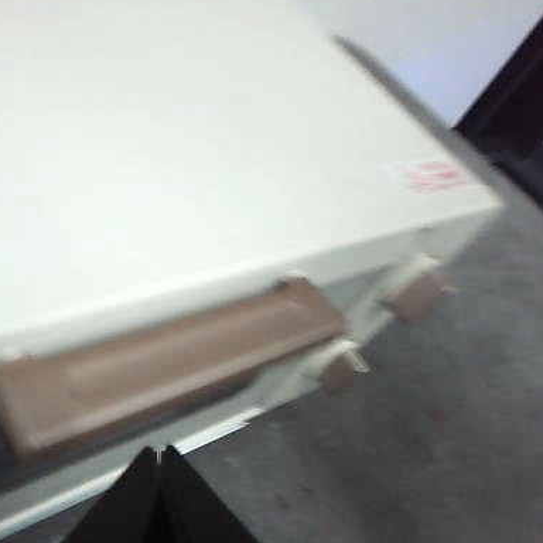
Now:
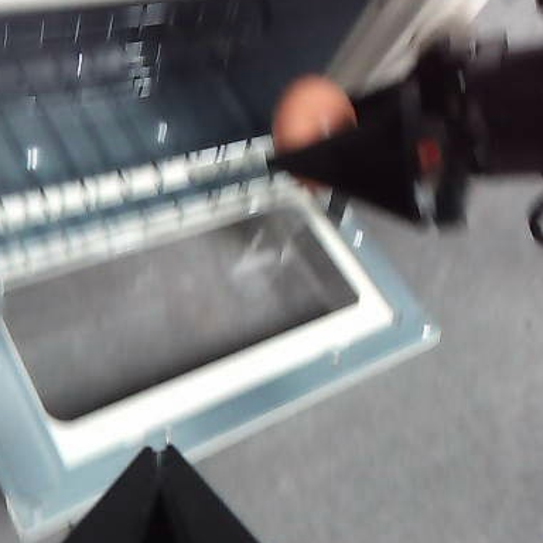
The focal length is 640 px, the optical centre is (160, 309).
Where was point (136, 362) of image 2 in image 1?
out of view
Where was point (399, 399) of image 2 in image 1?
out of view
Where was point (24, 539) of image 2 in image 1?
out of view
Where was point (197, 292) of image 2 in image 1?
out of view
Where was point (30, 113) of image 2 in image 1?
out of view
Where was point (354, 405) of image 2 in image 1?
out of view
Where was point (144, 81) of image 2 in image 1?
hidden
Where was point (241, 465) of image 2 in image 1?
out of view
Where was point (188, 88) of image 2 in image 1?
hidden
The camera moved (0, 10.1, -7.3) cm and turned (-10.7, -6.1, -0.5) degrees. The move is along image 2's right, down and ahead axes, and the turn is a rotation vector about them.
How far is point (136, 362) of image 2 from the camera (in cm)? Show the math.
Same point in image 1: out of view, so can't triangulate
Depth by eye ~ 40.0 cm
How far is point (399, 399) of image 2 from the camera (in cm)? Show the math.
Same point in image 1: out of view, so can't triangulate
Depth by eye ~ 44.5 cm
